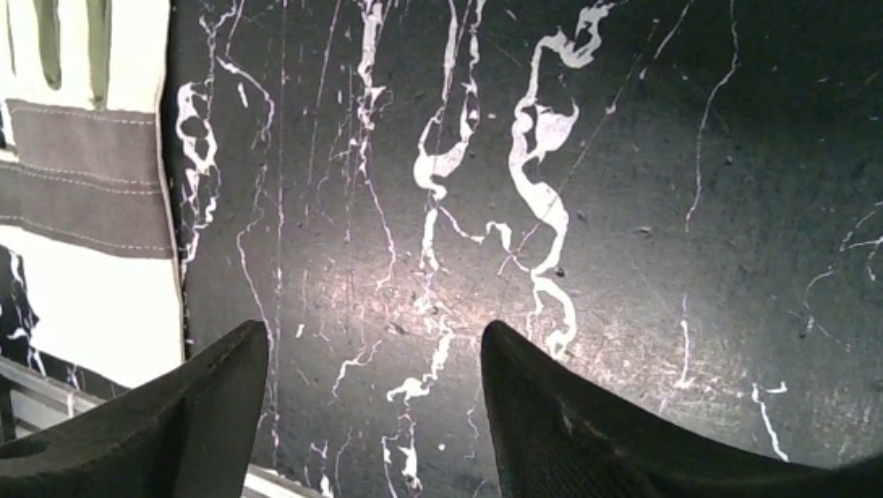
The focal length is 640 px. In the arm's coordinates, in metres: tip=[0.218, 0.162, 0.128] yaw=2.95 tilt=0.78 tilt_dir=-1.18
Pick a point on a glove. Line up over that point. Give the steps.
Glove: pixel (76, 7)
Going straight down, the gripper lands at: (521, 239)
Gap right in the picture: about -0.220 m
Gap up in the picture: about 0.097 m
Picture right, in the arm's axes = (cos(yaw), sin(yaw)) = (cos(2.95), sin(2.95)) = (-0.982, 0.190)
Picture up, in the arm's axes = (-sin(yaw), cos(yaw)) = (-0.190, -0.982)
Move = gap right * picture right + gap up * picture up = -0.220 * (-0.982, 0.190) + 0.097 * (-0.190, -0.982) = (0.198, -0.137) m
Goal = tip + move = (0.218, 0.162) + (0.198, -0.137) = (0.416, 0.025) m
Distance to move = sqrt(0.198^2 + (-0.137)^2) = 0.241 m
Lined up before moving (within 0.02 m)? 0.241 >= 0.02, so no
